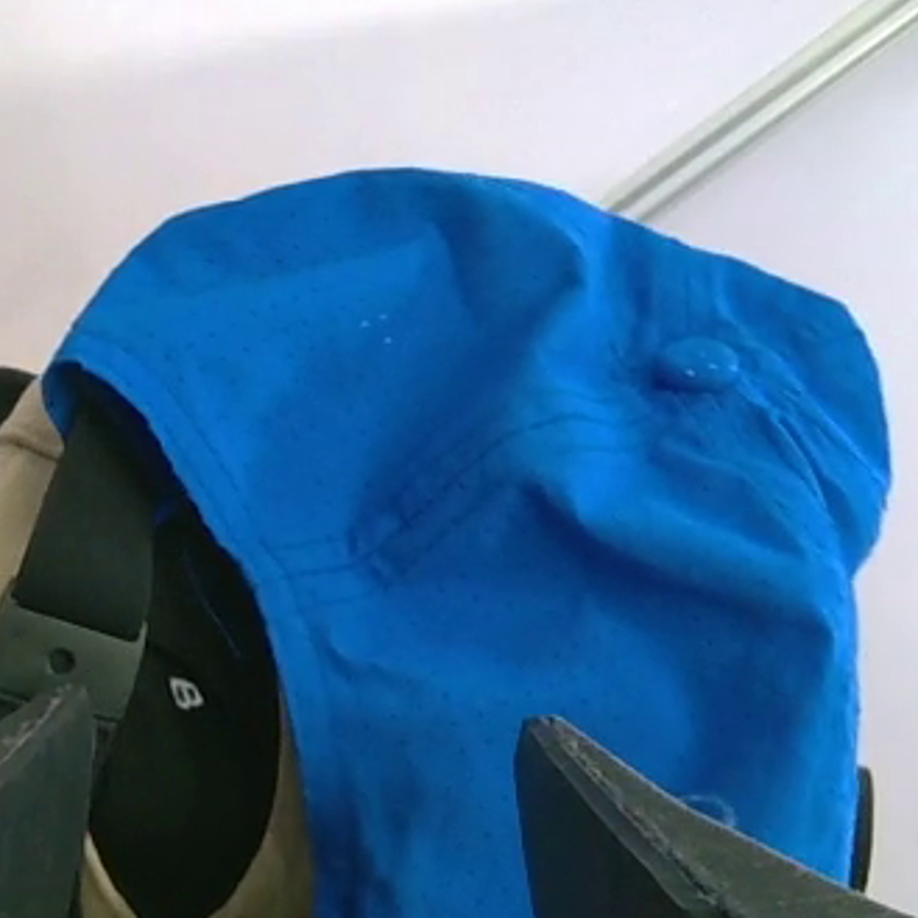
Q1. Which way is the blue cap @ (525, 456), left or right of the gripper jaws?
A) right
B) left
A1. A

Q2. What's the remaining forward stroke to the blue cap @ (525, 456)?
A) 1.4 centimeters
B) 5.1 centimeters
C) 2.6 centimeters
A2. B

